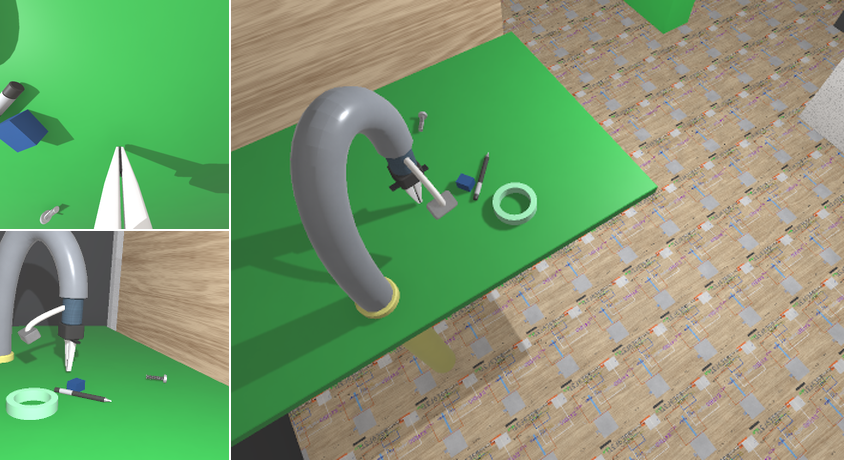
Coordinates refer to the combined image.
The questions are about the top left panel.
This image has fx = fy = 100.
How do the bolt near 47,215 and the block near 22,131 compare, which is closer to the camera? The block is nearer.
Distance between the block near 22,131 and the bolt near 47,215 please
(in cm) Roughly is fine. My estimate is 25 centimetres.
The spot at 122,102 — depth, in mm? It's roughly 119 millimetres from the lens.
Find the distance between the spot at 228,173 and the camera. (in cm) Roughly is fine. Looks like 19 centimetres.
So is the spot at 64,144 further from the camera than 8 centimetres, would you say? yes
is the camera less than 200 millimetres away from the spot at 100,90 yes
